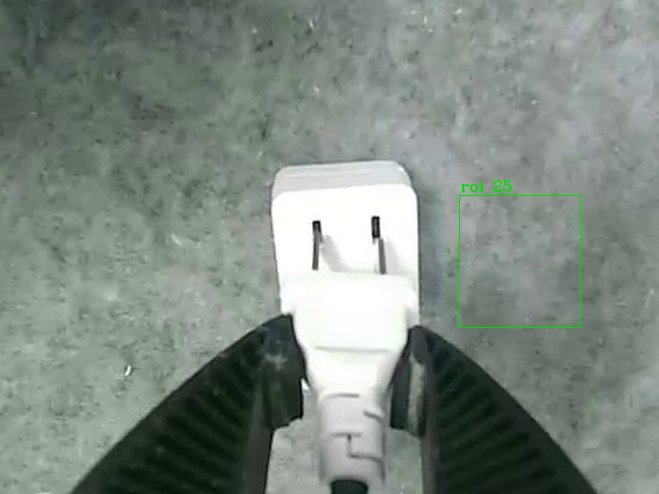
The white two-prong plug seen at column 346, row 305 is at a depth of 132 mm.
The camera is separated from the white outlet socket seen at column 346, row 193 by 140 mm.
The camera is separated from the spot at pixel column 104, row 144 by 156 mm.
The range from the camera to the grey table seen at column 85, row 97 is 152 mm.
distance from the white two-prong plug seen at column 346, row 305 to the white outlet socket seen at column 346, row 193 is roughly 24 mm
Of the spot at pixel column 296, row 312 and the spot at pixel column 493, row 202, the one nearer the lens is the spot at pixel column 296, row 312.
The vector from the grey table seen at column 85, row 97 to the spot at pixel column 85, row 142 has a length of 10 mm.
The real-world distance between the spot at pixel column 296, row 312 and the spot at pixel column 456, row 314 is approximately 57 mm.
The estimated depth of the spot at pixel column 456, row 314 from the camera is 173 mm.
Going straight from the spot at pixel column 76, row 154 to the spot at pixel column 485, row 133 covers 91 mm.
